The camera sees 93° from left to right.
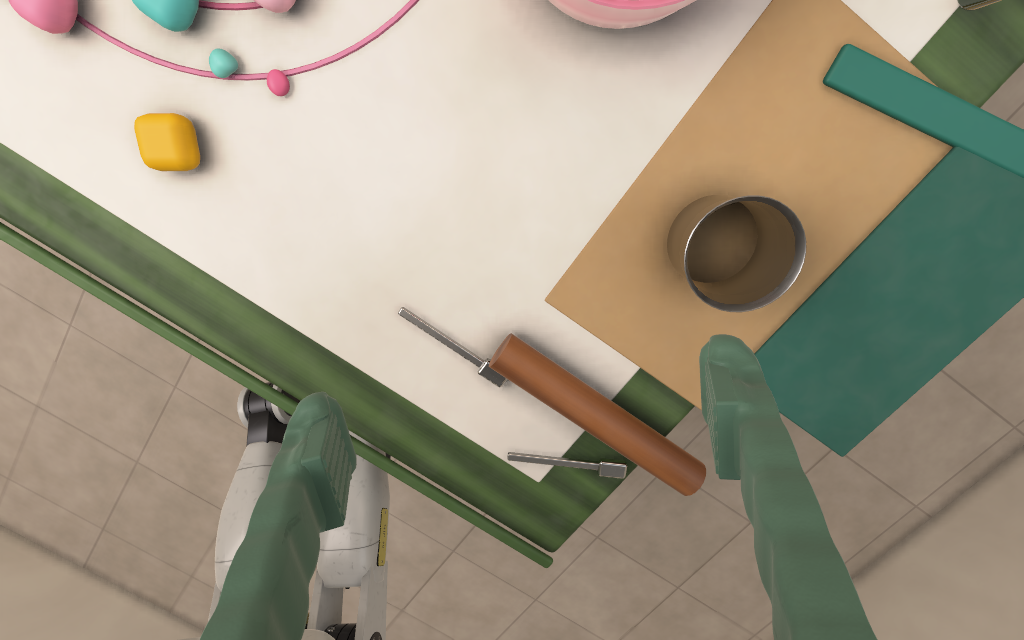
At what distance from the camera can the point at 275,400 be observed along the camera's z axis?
2.222 feet

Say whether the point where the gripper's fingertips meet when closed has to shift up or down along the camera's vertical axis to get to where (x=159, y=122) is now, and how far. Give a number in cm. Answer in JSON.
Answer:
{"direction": "up", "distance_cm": 25.3}

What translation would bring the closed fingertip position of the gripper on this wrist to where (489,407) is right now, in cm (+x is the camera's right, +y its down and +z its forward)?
(-3.4, 9.2, 49.8)

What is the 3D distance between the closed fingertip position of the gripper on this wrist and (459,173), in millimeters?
454

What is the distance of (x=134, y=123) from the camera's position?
553mm

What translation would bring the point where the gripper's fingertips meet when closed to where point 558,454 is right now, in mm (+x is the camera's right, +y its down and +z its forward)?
(63, 162, 516)

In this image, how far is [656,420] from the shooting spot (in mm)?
666

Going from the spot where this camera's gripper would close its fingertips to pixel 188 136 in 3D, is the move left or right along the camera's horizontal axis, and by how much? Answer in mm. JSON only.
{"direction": "left", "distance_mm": 377}

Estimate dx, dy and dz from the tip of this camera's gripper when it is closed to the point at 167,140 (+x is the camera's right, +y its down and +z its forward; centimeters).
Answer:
(-39.5, -23.4, 37.5)

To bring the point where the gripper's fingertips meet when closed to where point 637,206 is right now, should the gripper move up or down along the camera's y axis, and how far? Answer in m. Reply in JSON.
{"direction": "up", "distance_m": 0.165}

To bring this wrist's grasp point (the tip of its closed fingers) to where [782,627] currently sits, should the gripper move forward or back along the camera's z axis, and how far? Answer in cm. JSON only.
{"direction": "back", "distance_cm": 9.5}

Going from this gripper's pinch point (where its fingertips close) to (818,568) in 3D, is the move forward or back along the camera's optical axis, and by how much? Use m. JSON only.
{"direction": "back", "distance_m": 0.095}

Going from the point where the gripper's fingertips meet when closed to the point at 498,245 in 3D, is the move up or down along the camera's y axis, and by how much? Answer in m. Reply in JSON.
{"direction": "up", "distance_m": 0.123}

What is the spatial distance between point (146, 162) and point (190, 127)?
0.066 m

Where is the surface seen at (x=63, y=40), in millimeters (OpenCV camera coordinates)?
(-514, -320, 553)

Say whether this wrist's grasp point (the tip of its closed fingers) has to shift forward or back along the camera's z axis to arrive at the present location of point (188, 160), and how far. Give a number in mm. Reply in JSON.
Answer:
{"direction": "forward", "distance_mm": 388}

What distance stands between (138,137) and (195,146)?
0.187 ft

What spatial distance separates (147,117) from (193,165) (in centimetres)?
6.4

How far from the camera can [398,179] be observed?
58.1cm

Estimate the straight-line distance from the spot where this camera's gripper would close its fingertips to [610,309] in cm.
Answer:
46.0
